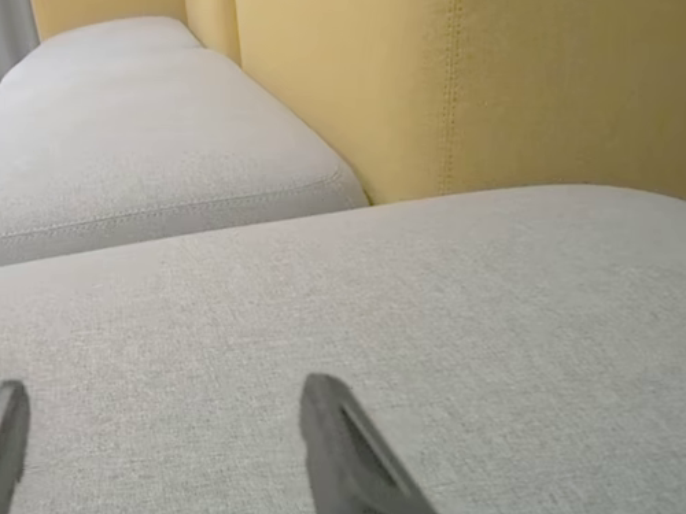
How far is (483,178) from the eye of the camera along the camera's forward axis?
68.6cm

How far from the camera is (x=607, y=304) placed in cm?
36.7

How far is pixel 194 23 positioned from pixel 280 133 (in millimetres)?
1663

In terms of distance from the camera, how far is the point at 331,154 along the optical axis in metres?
0.799

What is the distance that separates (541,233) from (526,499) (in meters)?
0.240

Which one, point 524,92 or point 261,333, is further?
point 524,92

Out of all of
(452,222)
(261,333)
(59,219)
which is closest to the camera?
(261,333)

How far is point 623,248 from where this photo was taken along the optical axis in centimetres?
43.7

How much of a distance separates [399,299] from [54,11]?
111.09 inches

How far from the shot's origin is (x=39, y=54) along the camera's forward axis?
2.057 metres

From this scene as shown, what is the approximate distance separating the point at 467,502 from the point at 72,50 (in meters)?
2.019

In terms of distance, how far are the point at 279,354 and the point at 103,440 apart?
0.307 feet

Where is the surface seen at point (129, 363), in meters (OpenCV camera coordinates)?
(-0.098, 0.049, 0.305)

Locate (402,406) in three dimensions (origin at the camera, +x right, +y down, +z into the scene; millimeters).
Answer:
(24, 60, 284)

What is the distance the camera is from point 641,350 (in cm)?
33.0

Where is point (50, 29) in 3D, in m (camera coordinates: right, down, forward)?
(-1.194, -0.960, 2.727)

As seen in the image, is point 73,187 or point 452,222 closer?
point 452,222

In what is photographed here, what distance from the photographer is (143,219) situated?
66.7cm

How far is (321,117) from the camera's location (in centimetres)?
94.9

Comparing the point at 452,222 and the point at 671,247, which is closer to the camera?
the point at 671,247

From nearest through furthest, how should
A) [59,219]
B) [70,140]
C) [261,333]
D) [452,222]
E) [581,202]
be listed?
[261,333] → [452,222] → [581,202] → [59,219] → [70,140]

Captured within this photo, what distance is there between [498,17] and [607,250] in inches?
10.96

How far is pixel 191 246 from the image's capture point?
1.515 ft
